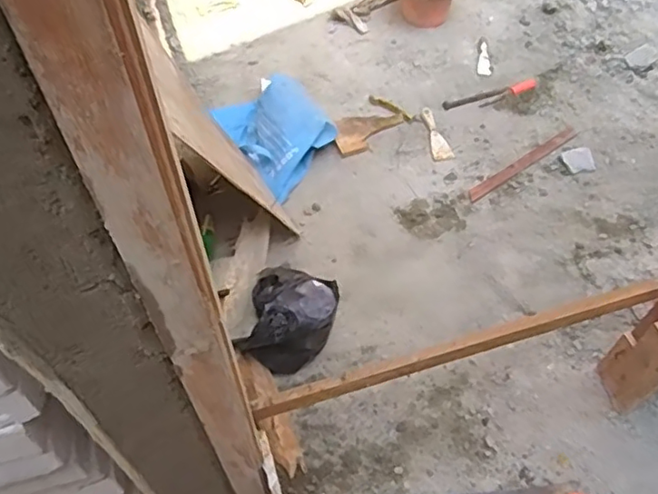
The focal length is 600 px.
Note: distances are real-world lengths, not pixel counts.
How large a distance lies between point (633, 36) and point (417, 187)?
3.709 feet

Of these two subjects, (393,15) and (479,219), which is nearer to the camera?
(479,219)

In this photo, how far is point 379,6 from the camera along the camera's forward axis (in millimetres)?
2245

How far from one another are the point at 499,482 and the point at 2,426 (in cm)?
94.7

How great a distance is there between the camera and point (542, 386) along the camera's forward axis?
1.348 m

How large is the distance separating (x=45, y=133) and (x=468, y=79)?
1.868 m

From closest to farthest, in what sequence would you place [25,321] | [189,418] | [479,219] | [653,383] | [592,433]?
[25,321], [189,418], [653,383], [592,433], [479,219]

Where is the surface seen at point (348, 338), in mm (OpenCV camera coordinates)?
(46, 216, 1419)

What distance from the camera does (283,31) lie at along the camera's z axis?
7.066 ft

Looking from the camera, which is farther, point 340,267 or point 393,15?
point 393,15

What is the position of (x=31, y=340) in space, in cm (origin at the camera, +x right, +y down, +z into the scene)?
(-21.6, 6.7, 44.4)

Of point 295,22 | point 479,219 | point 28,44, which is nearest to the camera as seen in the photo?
point 28,44

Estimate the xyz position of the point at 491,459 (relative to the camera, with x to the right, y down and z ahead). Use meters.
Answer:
(0.343, 0.447, 1.254)

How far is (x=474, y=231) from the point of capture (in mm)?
1624

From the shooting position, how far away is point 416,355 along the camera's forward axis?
3.341 feet

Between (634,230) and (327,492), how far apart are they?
109.3cm

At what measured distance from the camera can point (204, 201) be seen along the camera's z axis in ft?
5.523

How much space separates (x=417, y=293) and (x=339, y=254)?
231 millimetres

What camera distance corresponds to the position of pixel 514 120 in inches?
73.89

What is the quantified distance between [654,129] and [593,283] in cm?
70.8

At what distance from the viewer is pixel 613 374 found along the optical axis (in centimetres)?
128.5

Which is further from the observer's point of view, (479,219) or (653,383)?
(479,219)

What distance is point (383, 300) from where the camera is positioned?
1.477 metres
